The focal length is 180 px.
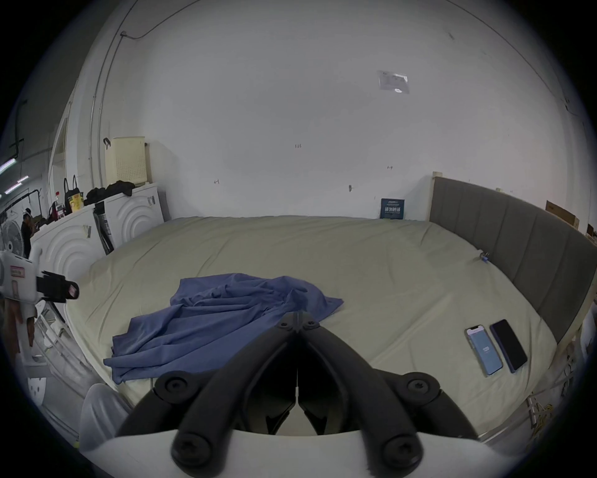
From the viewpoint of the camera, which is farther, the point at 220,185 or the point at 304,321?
the point at 220,185

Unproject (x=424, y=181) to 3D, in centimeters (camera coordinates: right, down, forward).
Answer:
(88.5, -40.6, 99.8)

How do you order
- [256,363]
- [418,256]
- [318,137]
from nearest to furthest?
[256,363] < [418,256] < [318,137]

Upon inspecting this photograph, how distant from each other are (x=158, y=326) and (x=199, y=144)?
134.2 centimetres

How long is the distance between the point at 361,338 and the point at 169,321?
0.44 m

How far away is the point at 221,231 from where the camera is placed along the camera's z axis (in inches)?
36.25

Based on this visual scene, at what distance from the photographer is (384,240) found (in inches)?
28.61

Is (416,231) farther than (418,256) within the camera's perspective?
Yes

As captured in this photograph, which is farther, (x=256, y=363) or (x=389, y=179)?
(x=389, y=179)

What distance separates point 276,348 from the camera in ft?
0.24

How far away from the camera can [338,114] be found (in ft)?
3.06

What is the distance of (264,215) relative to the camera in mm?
1276

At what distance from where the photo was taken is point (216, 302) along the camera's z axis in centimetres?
37.6

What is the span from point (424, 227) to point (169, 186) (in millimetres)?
2010

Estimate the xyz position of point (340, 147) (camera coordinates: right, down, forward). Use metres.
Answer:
(0.266, -0.587, 1.021)

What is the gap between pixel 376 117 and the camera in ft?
2.94

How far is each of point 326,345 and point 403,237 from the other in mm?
822

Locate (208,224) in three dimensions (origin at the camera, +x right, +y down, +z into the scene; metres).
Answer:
(-0.589, -0.098, 1.050)

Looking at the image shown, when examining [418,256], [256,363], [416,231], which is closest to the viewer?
[256,363]

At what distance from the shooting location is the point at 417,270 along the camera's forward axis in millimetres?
499

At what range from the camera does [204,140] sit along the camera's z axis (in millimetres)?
1104

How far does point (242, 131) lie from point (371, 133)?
0.87 m

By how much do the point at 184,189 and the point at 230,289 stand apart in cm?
133.8
